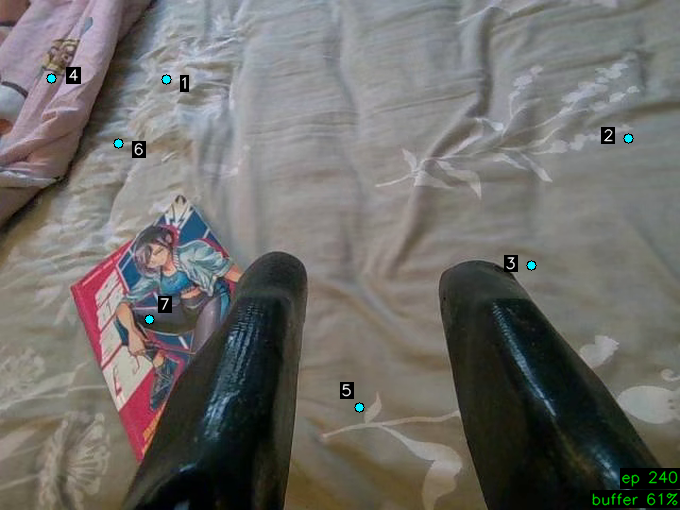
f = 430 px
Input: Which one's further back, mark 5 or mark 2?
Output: Mark 2
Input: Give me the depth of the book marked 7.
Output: 371 millimetres
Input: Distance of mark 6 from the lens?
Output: 542 millimetres
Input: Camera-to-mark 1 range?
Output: 585 millimetres
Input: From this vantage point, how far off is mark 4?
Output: 608 millimetres
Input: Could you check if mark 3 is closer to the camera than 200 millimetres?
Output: No
